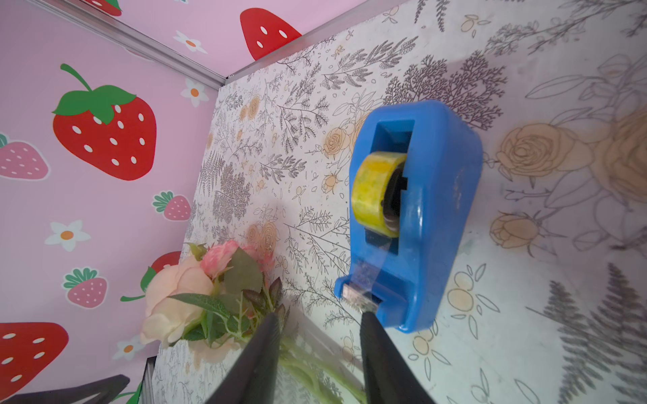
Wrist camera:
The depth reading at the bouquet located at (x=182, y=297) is 0.195 m.
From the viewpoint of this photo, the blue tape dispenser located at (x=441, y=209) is 0.111 m away.
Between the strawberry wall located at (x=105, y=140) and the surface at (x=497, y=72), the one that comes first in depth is the surface at (x=497, y=72).
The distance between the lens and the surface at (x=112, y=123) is 0.495 m.
